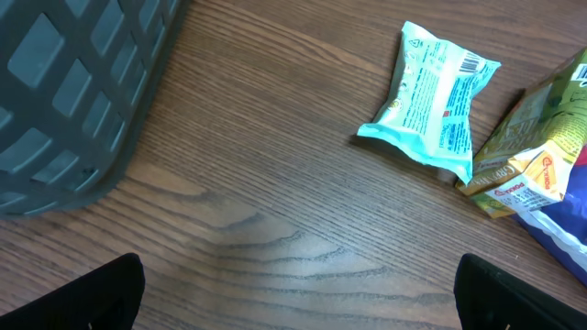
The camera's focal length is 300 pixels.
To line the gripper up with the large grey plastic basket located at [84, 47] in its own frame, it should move 9 cm to the left and 6 cm up.
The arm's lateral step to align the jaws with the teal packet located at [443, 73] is 12 cm to the right.
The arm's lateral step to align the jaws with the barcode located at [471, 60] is 14 cm to the right.
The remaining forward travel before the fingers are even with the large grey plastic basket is 6 cm.
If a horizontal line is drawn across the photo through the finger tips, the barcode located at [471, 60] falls above it.
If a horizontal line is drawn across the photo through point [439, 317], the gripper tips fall above it.
